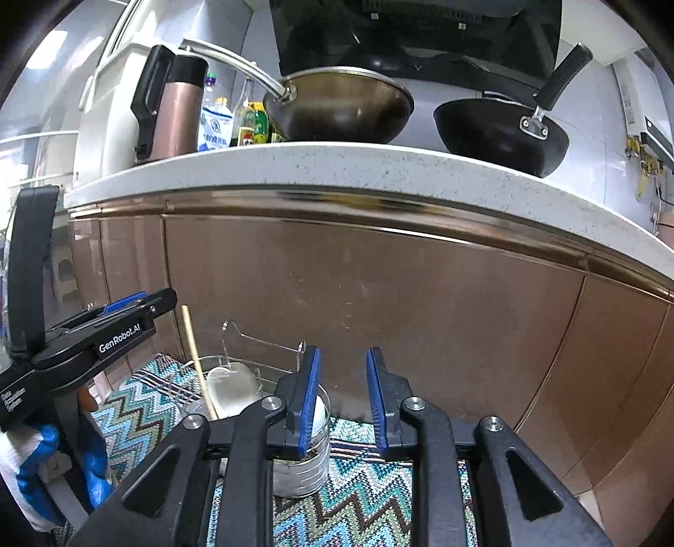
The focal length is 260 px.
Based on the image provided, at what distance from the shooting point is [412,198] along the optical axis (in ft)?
0.751

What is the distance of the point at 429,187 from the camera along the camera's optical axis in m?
0.217

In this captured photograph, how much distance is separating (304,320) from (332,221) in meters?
0.121

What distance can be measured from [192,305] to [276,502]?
0.952 feet

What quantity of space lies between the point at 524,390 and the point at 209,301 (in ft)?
1.492

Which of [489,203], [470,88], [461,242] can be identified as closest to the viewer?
[489,203]

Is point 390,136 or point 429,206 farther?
point 390,136

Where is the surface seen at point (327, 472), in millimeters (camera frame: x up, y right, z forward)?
(-198, -16, 224)

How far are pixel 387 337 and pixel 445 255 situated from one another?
111 mm

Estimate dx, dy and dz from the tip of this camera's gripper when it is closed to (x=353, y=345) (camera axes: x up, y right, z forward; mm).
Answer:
(-32, 11, 170)

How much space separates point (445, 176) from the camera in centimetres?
21.0

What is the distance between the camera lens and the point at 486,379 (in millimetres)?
279

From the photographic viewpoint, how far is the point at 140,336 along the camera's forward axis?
11.2cm

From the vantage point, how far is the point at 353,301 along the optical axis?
28.0cm

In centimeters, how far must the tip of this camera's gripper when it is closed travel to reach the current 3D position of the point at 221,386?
16.2

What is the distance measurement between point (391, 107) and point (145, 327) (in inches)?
19.95

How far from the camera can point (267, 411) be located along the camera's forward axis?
7.3cm

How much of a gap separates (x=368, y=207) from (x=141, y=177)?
13.76 inches

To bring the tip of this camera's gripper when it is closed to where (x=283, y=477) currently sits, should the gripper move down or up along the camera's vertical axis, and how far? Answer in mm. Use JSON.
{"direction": "down", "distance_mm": 135}

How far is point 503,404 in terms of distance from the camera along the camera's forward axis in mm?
286

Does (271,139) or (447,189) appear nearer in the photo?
(447,189)

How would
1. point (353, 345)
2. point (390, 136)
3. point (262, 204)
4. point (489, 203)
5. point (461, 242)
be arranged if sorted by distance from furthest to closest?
point (390, 136)
point (353, 345)
point (262, 204)
point (461, 242)
point (489, 203)

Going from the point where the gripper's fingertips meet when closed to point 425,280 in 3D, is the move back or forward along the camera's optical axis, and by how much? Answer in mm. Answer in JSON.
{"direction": "forward", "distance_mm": 125}

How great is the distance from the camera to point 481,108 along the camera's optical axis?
1.083 feet

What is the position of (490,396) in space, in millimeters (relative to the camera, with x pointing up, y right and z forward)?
(-148, 199, 286)

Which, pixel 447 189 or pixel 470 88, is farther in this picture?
pixel 470 88

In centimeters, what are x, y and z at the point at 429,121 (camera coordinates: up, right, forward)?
(51.7, 26.8, 65.7)
